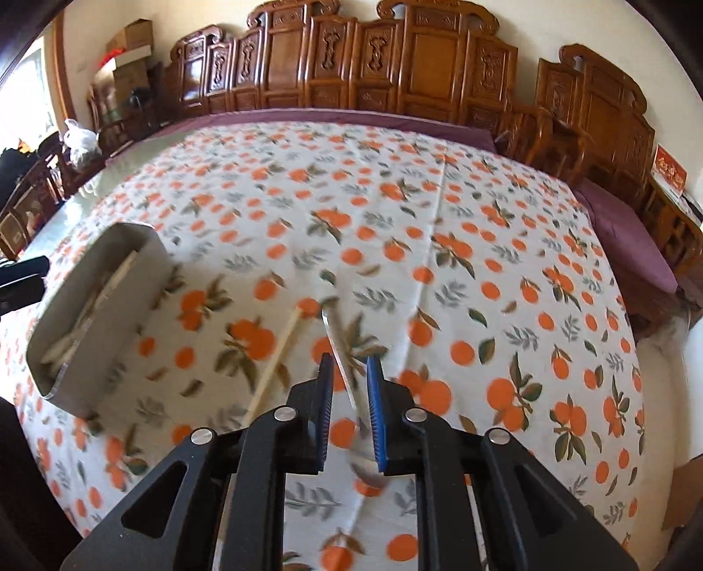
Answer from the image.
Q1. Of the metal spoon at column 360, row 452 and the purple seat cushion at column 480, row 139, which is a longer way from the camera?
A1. purple seat cushion

